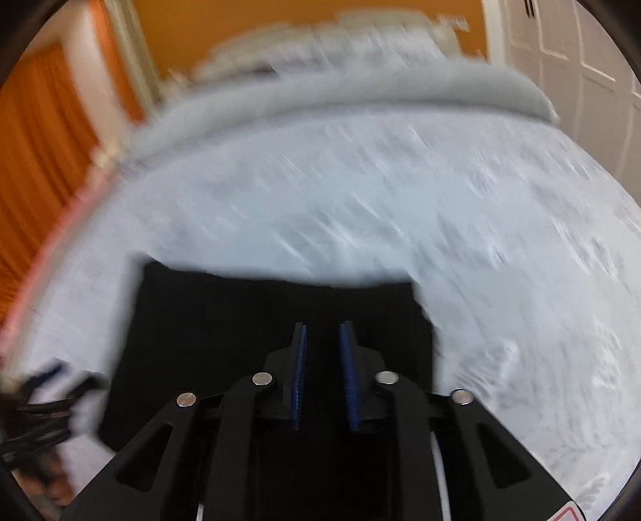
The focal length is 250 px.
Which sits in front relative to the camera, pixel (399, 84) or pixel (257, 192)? pixel (257, 192)
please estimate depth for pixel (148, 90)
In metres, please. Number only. 1.31
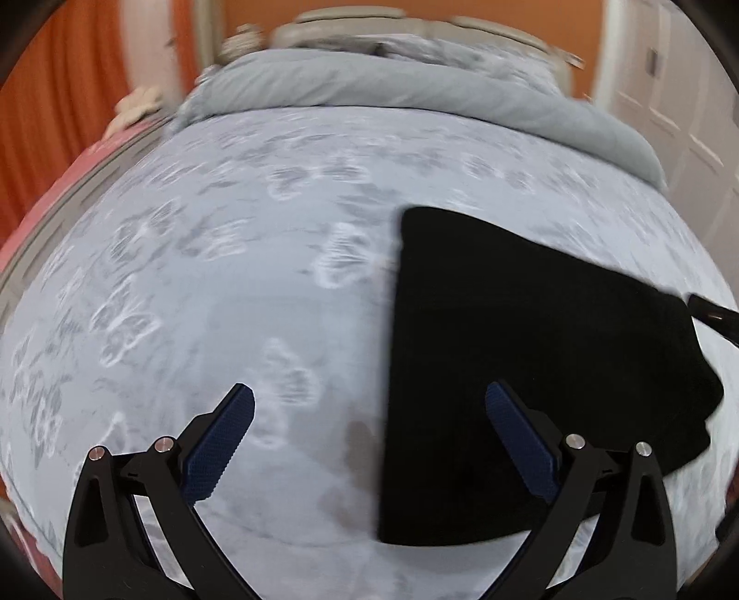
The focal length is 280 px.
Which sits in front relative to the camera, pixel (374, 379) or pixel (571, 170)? pixel (374, 379)
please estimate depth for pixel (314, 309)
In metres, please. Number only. 0.23
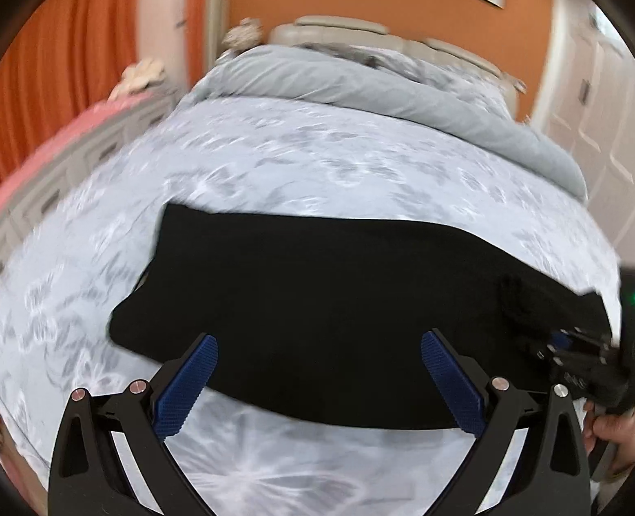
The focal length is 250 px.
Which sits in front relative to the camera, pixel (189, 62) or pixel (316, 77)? pixel (316, 77)
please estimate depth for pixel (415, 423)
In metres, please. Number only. 0.15
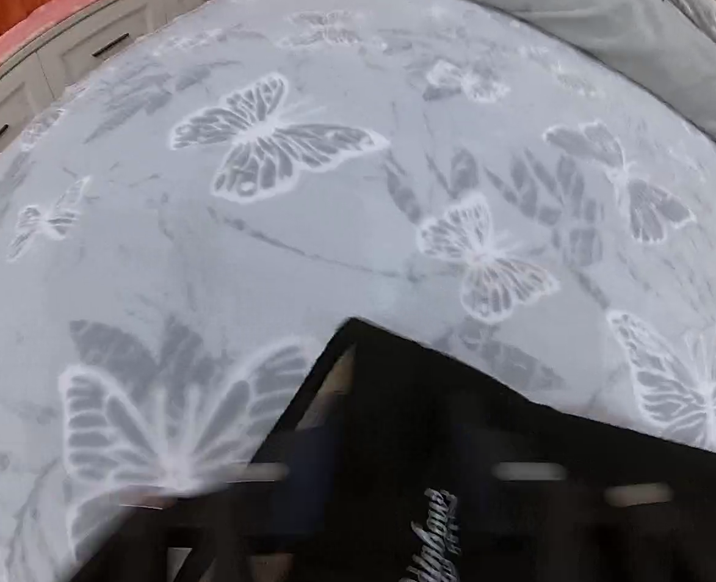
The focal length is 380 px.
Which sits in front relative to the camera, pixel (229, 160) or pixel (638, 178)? pixel (229, 160)
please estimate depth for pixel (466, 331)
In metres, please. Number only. 0.16
